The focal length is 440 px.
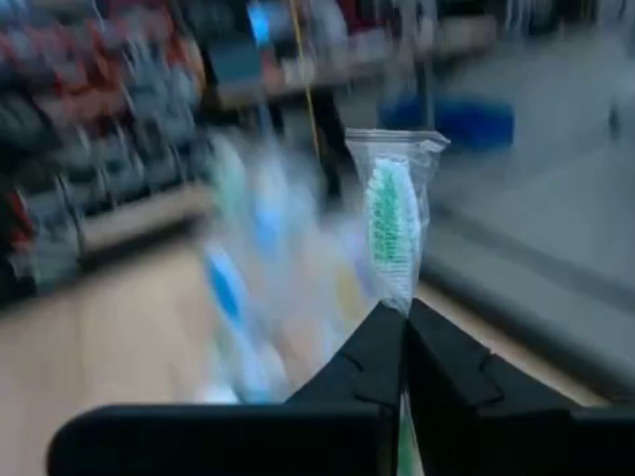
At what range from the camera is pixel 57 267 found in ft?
1.804

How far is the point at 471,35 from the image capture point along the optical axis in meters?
2.629

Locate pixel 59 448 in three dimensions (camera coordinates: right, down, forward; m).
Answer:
(-0.021, 0.017, 0.038)

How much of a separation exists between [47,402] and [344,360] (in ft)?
1.319

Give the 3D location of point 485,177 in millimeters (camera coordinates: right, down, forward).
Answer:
(995, -357, 2484)

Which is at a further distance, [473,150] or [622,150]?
[473,150]

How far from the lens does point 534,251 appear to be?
1.774 meters

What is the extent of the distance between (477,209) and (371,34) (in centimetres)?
122.5

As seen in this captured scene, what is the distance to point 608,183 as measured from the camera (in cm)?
213.5

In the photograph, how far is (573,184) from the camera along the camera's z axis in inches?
86.41

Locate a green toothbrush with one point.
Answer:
[392, 232]

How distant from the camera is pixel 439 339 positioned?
0.078 m

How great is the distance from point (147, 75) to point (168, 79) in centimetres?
8.8

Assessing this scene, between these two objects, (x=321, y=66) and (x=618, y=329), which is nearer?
(x=618, y=329)

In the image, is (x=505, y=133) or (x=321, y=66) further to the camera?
(x=505, y=133)

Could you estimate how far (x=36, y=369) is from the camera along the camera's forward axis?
0.422 m

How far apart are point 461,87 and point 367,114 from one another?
1.074 meters

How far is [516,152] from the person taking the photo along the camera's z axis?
2.703 metres
